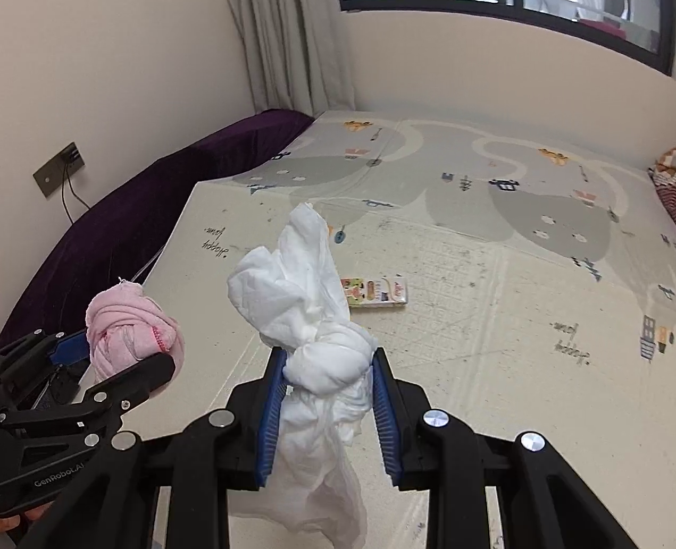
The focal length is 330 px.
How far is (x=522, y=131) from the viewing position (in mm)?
1133

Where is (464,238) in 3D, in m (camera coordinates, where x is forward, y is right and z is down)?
(0.724, 0.295, -0.084)

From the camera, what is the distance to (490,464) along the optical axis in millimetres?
62

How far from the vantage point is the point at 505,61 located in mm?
975

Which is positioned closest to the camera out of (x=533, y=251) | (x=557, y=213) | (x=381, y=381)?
(x=381, y=381)

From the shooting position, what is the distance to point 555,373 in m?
0.484

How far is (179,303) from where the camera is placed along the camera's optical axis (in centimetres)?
70.0

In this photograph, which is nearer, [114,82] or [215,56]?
[114,82]

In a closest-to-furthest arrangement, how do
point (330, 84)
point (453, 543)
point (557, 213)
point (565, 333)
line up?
point (453, 543), point (565, 333), point (557, 213), point (330, 84)

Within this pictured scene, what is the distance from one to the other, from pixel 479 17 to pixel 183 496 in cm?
146.5

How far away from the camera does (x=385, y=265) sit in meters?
0.694

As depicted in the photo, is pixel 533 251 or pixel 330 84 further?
pixel 330 84

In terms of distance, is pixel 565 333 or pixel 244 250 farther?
pixel 244 250

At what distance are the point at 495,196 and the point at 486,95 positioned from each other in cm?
61.4

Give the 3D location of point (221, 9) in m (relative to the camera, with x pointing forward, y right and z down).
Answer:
(0.995, -0.487, -1.144)

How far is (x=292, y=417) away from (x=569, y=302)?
0.699 meters

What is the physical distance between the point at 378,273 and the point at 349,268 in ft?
0.211

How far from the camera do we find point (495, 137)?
1.089 m

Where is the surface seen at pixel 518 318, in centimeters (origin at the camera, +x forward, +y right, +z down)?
(56.7, 35.3, 8.4)

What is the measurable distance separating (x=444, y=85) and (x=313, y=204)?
0.849 meters

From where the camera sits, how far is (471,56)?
1025 millimetres

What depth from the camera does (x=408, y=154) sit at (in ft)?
3.376

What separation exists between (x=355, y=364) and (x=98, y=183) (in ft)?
3.603
